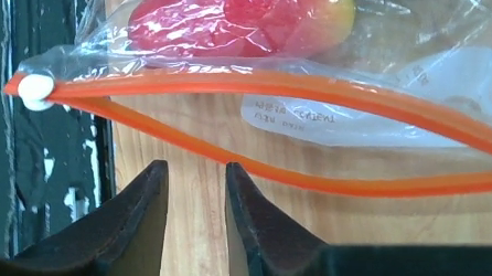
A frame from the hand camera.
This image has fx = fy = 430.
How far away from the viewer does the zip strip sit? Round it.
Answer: I'd say 9 inches.
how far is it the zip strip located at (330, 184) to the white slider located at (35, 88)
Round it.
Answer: Best guess: 6 inches.
